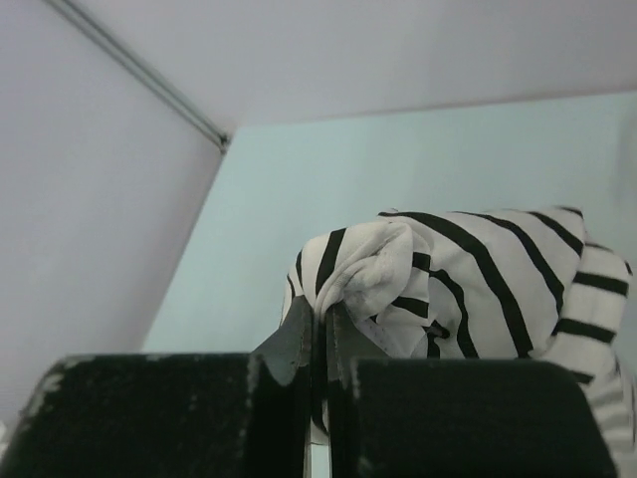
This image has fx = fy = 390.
How far is the spot at pixel (13, 283) from where the picture was taken?
Options: 131cm | 92cm | 64cm
64cm
what is distance of the spot at pixel (366, 107) to the camera
Options: 66cm | 292cm | 139cm
66cm
Between the spot at pixel (583, 113) and the spot at pixel (85, 48), which is nearer the lens?
Options: the spot at pixel (583, 113) | the spot at pixel (85, 48)
the spot at pixel (583, 113)
Report the point-to-point distance between the spot at pixel (329, 58) and the spot at pixel (13, 283).
Options: 64cm | 21cm | 36cm
64cm
Estimate the camera's range to the spot at pixel (329, 58).
Options: 62cm | 33cm
62cm
